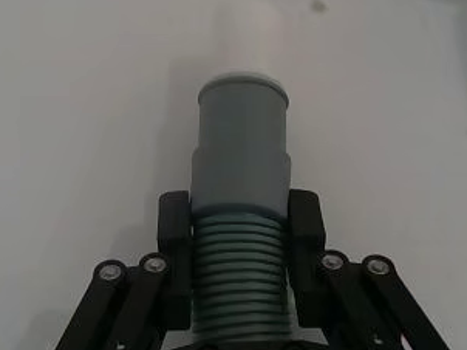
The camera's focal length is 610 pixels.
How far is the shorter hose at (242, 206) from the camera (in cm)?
15.6
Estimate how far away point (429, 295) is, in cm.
15.9
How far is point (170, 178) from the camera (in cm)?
17.2
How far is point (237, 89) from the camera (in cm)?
17.2
